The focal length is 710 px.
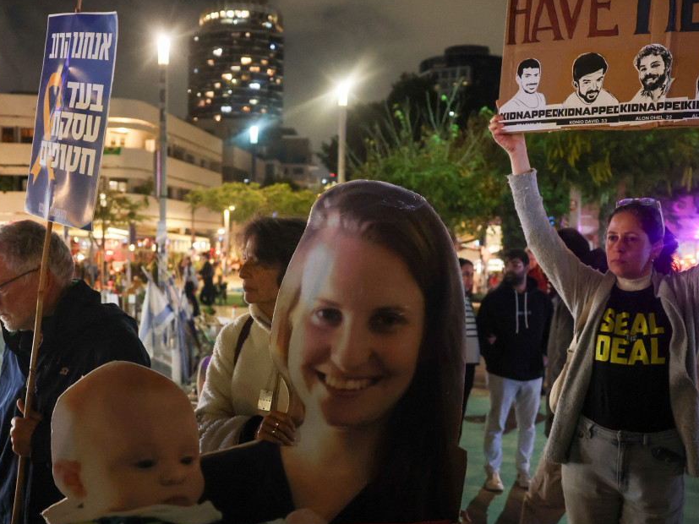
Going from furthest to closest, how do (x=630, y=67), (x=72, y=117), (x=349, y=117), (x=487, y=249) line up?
(x=349, y=117)
(x=487, y=249)
(x=630, y=67)
(x=72, y=117)

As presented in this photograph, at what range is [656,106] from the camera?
2676 mm

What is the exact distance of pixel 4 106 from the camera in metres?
56.7

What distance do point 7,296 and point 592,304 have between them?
2.36 meters

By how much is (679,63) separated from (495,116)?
65 centimetres

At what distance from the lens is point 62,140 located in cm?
225

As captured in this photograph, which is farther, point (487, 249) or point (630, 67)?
point (487, 249)

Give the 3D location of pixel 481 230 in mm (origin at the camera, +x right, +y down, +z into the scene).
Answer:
(5724, -1357, 31469)

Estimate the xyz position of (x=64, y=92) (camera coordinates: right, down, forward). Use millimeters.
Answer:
(-913, -543, 2234)

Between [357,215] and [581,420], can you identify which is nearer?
[357,215]

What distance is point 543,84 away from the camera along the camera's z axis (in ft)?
9.02

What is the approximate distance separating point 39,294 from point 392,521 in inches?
46.0

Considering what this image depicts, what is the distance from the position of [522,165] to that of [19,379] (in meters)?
2.13

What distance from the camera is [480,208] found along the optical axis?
2209cm

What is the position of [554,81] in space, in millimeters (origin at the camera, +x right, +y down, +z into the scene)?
(761, -670, 2733)

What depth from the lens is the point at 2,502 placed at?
229 centimetres

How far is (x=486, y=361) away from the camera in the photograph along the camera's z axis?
6.01m

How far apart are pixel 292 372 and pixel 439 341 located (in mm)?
360

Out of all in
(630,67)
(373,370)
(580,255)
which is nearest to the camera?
(373,370)

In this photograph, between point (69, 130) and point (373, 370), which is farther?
point (69, 130)

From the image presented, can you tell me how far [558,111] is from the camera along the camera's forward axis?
2726 millimetres

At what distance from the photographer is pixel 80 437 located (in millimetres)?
1549

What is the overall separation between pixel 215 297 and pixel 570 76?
2235 centimetres
